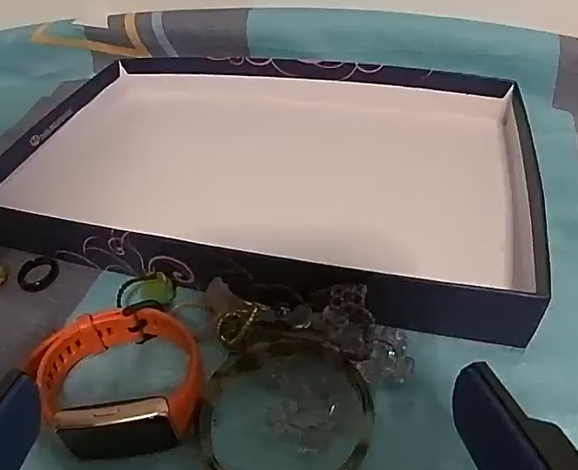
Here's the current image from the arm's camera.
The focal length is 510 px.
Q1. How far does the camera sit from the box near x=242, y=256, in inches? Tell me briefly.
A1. In this image, the depth of the box near x=242, y=256 is roughly 7.9 in.

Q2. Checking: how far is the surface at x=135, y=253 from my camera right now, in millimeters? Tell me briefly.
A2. Seen from the camera, the surface at x=135, y=253 lies at a depth of 221 mm.

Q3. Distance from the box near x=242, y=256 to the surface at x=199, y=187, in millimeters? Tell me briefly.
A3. The surface at x=199, y=187 and the box near x=242, y=256 sit about 96 mm from each other.

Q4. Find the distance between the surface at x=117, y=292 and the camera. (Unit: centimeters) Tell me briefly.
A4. The distance between the lens and the surface at x=117, y=292 is 22.9 cm.

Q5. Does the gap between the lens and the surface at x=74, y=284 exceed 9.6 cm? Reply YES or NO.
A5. YES

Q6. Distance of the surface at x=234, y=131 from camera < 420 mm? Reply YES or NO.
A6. YES

